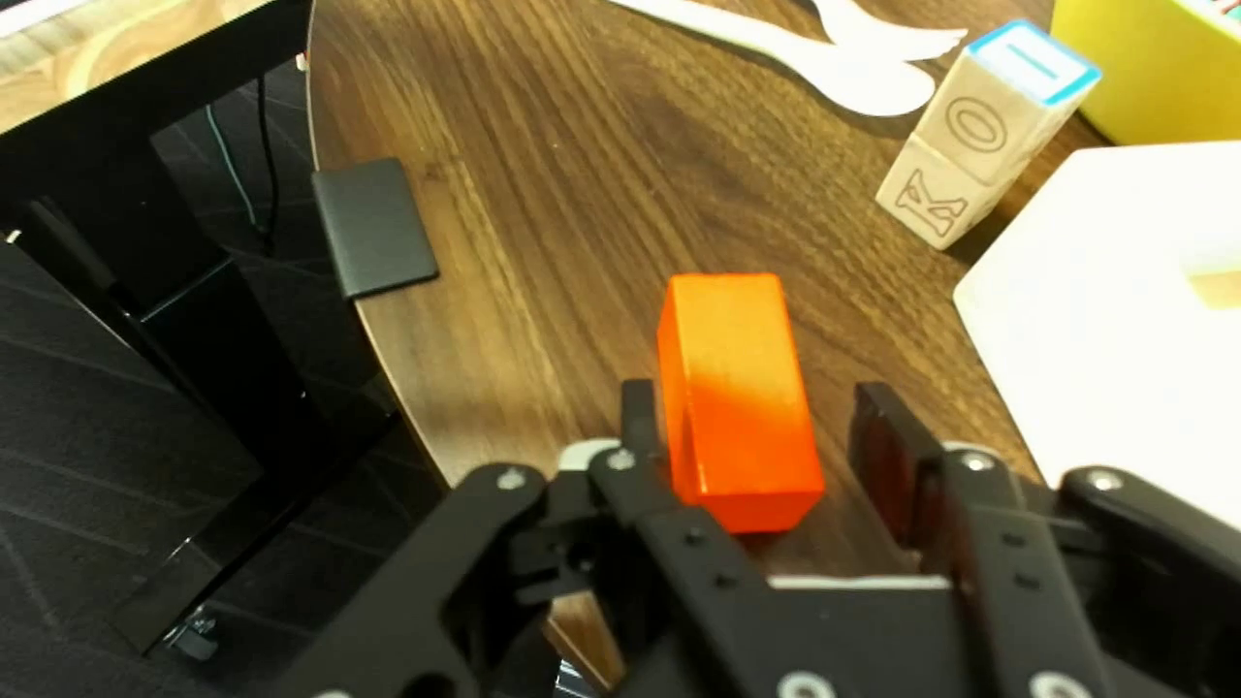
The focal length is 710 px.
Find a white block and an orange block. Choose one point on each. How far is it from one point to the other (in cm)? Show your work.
White block: pixel (988, 132), depth ≈ 20.4 cm
Orange block: pixel (733, 360), depth ≈ 17.1 cm
Offset across the image ≈ 10.2 cm
Depth offset = 20.4 - 17.1 = 3.3 cm
Distance = √(offset across the image² + depth offset²) = √(10.2² + 3.3²) = 10.7 cm
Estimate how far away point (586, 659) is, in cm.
16.0
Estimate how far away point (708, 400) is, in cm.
16.4
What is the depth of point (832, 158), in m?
0.256
